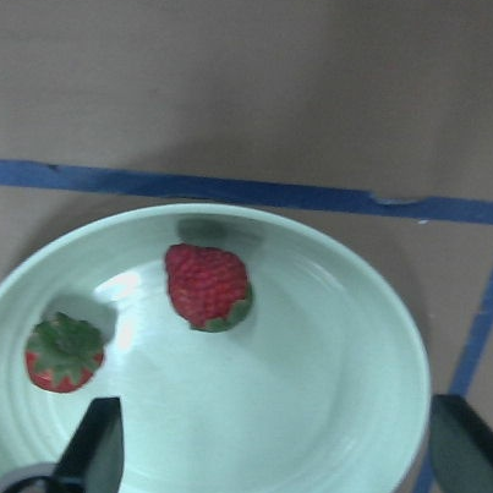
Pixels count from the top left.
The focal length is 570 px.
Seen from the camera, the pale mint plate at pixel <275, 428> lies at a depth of 26.8 cm.
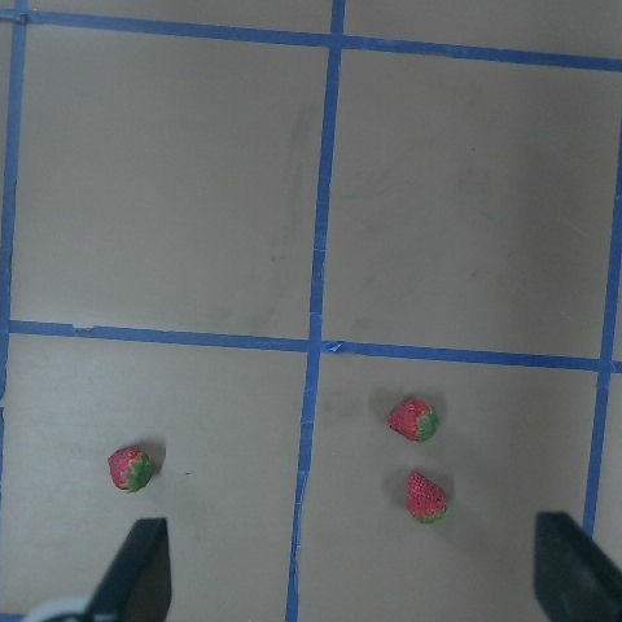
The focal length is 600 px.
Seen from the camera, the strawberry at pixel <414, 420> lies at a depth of 45.8 cm.
